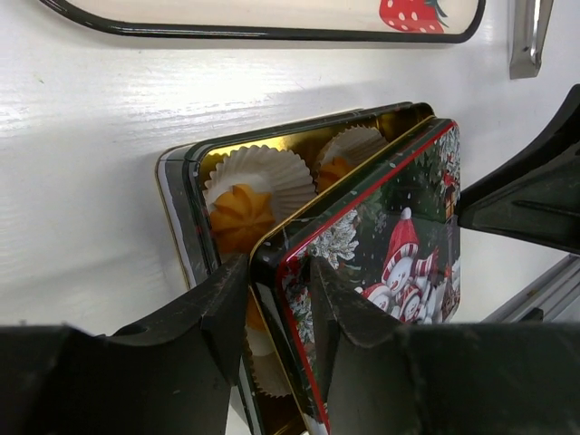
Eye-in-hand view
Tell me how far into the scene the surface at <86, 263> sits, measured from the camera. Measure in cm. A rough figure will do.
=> 17 cm
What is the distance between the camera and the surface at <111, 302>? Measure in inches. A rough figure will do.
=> 7 in
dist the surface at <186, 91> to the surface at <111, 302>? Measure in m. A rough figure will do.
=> 0.12 m
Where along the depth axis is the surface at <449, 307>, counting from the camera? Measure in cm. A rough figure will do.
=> 26 cm
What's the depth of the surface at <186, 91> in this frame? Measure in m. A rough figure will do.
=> 0.19 m
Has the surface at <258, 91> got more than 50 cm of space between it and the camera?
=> no
